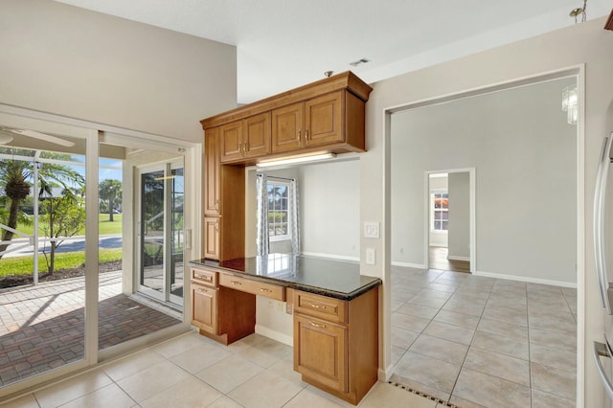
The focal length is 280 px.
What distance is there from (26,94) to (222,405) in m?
2.84

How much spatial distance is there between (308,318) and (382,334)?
0.68 meters

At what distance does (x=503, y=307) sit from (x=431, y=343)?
1.77 metres

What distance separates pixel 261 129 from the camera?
2727mm

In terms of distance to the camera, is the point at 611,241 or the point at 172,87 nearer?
the point at 611,241

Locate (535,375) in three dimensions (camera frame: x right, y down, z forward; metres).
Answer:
(1.99, 1.49, 2.40)

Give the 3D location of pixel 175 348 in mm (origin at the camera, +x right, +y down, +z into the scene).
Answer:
(-1365, 1505, 2893)

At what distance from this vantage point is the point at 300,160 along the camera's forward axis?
2.79 metres

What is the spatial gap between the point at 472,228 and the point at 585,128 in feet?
15.2

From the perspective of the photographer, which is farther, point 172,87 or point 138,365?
point 172,87

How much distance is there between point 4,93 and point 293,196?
627cm

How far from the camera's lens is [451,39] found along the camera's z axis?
365 cm

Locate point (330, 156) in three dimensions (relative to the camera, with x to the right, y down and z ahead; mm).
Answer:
(228, -442, 2584)

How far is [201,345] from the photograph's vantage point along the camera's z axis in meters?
2.95

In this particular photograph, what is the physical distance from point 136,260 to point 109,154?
122cm

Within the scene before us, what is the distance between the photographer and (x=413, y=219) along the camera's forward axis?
6.68m

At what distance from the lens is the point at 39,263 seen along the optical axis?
2338 millimetres

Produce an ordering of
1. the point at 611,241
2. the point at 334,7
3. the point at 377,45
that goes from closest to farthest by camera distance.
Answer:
the point at 611,241 < the point at 334,7 < the point at 377,45

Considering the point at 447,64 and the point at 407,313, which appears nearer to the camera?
the point at 447,64

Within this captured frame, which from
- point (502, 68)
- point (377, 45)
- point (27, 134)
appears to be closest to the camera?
point (502, 68)

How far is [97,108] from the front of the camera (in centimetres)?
254

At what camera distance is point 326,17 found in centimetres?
302

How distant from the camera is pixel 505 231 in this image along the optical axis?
18.0 feet
